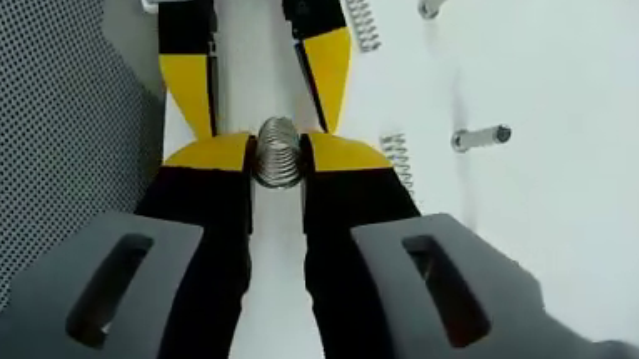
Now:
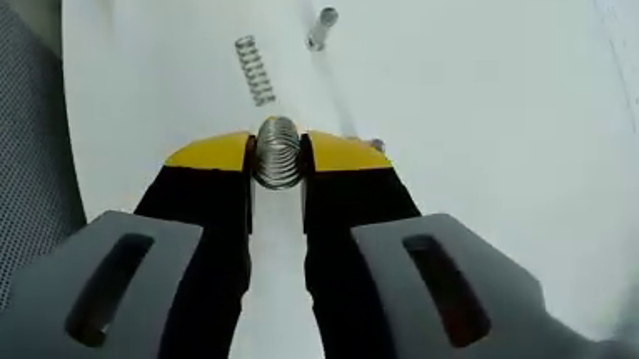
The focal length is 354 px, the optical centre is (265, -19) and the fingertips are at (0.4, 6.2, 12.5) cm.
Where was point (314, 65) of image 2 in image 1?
[457, 169]
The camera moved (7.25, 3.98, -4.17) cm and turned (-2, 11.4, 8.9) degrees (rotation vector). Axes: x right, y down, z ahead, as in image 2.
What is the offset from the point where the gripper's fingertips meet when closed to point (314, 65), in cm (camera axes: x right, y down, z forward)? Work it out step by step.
In image 1: (457, 169)
Lens distortion: too large to triangulate
Estimated depth ≈ 26.5 cm
Right of the camera ≈ 3.8 cm
Down from the camera ≈ 6.5 cm
From the fingertips = (right, down, depth) − fingertips = (3.8, 6.5, 26.5) − (0.4, 6.2, 12.5) = (3.4, 0.3, 14.0) cm
Would the fingertips close on that exact spot? no
